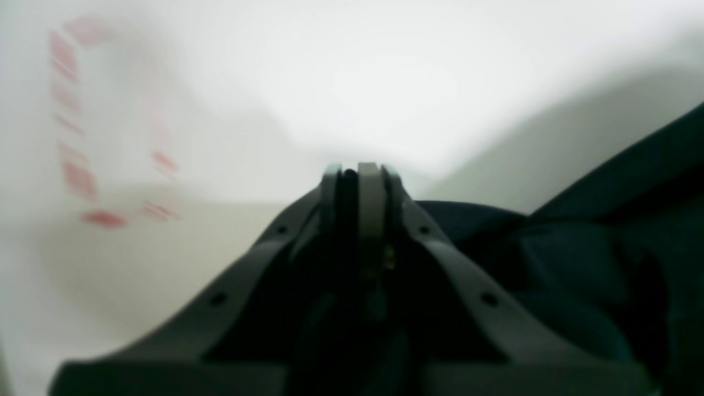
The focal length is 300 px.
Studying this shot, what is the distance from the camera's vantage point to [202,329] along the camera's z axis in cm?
5.6

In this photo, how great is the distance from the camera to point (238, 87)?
0.879 feet

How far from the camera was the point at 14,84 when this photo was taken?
28.1 cm

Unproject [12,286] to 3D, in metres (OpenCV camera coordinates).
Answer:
(-0.312, 0.077, 0.262)

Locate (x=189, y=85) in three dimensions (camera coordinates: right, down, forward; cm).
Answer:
(-15.5, -10.6, 27.4)

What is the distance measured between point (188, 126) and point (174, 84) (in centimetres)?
4.4

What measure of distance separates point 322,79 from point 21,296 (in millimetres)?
332

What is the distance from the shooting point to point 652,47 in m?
0.22

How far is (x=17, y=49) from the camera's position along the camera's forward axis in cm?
28.2

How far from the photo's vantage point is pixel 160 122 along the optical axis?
271 millimetres

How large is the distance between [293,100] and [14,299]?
0.31 metres

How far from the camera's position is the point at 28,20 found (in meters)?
0.28

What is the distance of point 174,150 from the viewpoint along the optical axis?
0.874 feet

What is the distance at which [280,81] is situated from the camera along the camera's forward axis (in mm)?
263

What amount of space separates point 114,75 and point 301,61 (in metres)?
0.18

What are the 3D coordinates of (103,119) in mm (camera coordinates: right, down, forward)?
(-236, -76, 274)
